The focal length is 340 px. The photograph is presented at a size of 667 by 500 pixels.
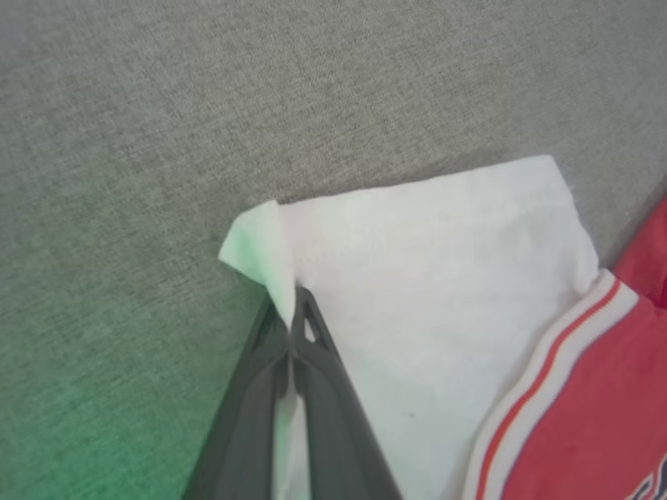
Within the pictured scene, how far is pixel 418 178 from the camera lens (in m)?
0.111

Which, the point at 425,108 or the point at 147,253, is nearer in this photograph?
the point at 147,253

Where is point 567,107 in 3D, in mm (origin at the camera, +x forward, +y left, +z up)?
(147, -94, 58)

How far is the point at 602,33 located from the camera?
0.167 meters

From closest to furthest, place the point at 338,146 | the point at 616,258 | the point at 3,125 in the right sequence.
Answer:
the point at 3,125
the point at 338,146
the point at 616,258

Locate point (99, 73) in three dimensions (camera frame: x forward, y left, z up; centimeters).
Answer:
(7.5, 5.5, 4.2)

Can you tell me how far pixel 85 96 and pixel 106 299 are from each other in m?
0.048

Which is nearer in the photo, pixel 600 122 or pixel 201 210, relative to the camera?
pixel 201 210

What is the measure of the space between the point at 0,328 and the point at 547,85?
19.2cm

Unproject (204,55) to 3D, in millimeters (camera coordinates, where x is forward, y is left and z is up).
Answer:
(86, 34, 51)

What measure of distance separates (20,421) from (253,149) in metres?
0.082

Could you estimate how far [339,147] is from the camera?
0.100 metres

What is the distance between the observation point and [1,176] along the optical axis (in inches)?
2.55

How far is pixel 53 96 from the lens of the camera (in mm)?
71

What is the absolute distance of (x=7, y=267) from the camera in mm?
64

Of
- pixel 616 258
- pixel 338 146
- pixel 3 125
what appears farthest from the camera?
pixel 616 258

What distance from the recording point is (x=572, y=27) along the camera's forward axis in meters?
0.157

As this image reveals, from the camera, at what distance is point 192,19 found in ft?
0.284

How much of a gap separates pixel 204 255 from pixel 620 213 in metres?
0.175

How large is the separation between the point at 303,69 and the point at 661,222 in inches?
6.87

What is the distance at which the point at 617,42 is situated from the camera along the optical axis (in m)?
0.172

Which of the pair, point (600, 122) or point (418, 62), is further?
point (600, 122)
